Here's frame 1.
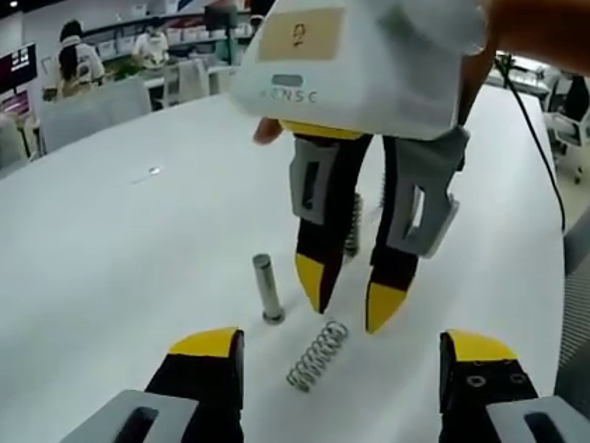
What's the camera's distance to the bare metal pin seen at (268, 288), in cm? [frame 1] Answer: 19.1
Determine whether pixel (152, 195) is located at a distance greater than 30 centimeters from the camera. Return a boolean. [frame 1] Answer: True
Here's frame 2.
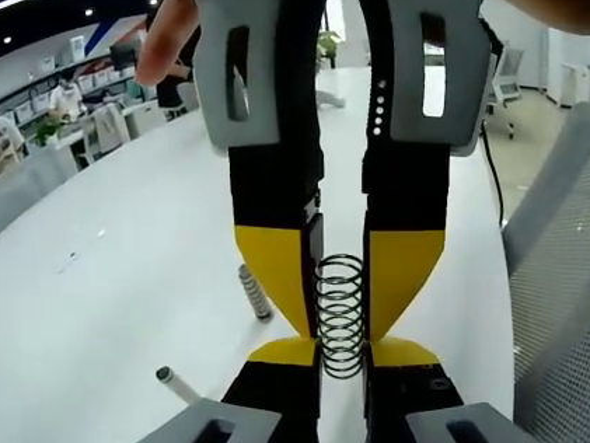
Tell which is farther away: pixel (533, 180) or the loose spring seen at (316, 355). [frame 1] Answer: pixel (533, 180)
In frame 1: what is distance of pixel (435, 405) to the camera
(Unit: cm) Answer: 13.8
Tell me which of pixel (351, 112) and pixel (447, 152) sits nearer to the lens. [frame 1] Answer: pixel (351, 112)
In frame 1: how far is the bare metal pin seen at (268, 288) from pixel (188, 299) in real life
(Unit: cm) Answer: 8.6
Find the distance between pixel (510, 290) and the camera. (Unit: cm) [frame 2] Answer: 23.2
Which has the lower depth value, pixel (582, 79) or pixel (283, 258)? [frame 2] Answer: pixel (283, 258)
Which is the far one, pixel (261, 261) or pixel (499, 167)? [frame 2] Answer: pixel (499, 167)
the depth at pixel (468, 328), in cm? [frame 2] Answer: 19.0
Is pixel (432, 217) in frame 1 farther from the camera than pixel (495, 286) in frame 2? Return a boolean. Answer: False
